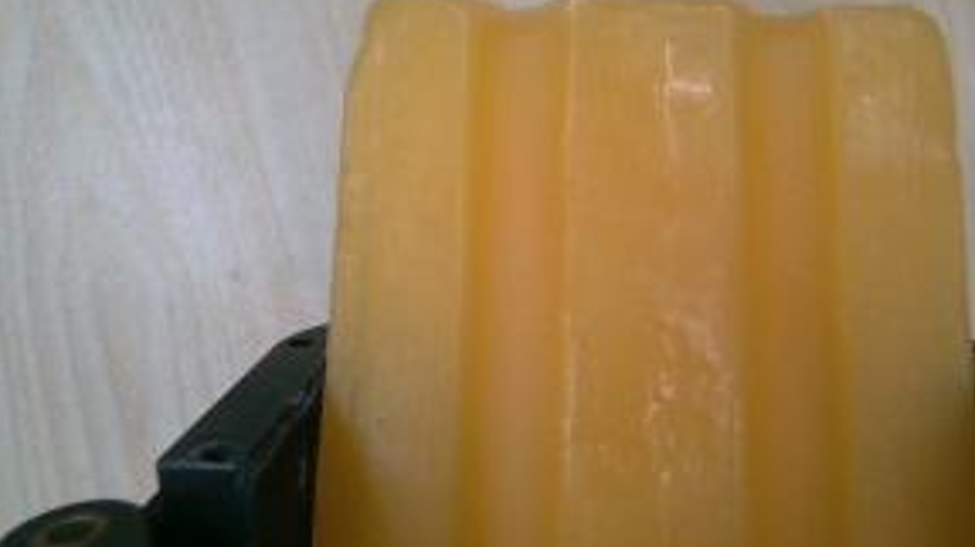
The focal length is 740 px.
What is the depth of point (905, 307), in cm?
7.7
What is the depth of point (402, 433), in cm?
7.5
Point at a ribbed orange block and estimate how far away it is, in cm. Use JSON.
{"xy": [653, 361], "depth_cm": 7.5}
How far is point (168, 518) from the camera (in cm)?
6.3
